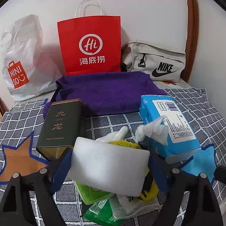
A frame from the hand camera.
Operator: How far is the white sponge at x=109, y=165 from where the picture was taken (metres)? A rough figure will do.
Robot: 0.09 metres.
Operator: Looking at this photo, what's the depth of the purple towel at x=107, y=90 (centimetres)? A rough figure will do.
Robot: 36 centimetres.
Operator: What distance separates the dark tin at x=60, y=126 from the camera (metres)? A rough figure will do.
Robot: 0.16 metres.
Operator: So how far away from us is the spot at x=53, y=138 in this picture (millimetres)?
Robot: 146 millimetres.
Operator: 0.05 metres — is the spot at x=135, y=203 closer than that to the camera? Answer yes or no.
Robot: No.
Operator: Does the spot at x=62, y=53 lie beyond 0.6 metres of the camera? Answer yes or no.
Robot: No.
